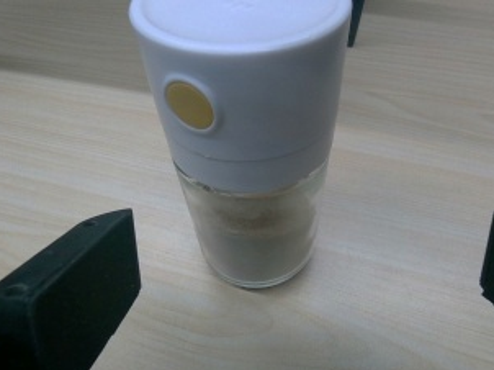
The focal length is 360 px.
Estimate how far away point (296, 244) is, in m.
0.183
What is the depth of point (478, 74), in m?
0.362
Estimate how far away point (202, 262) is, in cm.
22.9
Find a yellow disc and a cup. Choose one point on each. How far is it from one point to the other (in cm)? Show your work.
Yellow disc: pixel (188, 102), depth ≈ 10.9 cm
Cup: pixel (244, 56), depth ≈ 9.7 cm
Gap across the image ≈ 2.0 cm
Depth gap = 10.9 − 9.7 = 1.2 cm
Distance = √(gap across the image² + depth gap²) = √(2.0² + 1.2²) = 2.3 cm
